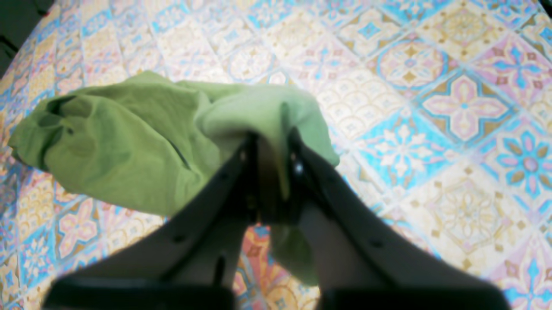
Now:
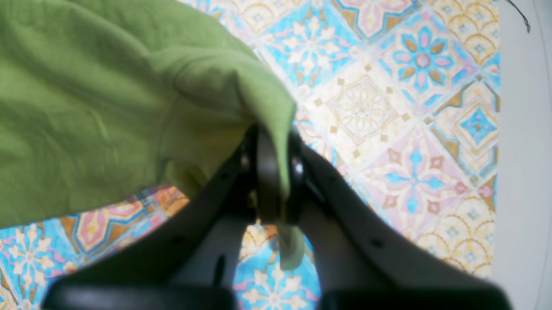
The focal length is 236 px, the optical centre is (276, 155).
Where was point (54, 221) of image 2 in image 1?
hidden
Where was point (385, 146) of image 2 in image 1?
[502, 259]
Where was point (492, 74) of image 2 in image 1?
out of view
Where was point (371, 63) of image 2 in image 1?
[470, 166]
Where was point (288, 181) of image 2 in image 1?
moved
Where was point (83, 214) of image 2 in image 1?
hidden
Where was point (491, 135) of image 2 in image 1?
out of view
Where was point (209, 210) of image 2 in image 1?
on the gripper
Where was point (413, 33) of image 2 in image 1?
[517, 136]
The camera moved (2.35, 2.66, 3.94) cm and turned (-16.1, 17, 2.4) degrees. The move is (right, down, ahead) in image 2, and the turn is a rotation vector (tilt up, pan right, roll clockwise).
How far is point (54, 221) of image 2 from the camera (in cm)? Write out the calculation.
Match in image 1: hidden, so can't triangulate
Depth by eye: about 21.7 cm
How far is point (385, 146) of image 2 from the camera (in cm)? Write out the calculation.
Match in image 1: (502, 259)
Lens distortion: small
Corrected for the turn = (502, 259) rotated by (16.1, -17, -2.4) degrees = (388, 169)
Shift in y = 169 - 146 = 23 px
Pixels from centre = 169 - 155 = 14 px
Depth = (focal length * move down - pixels from centre * move ahead) / shift = (236 * 2.66 - 14 * 3.94) / 23 = (627.76 - 55.16) / 23 = 572.6 / 23 = 24.9 cm
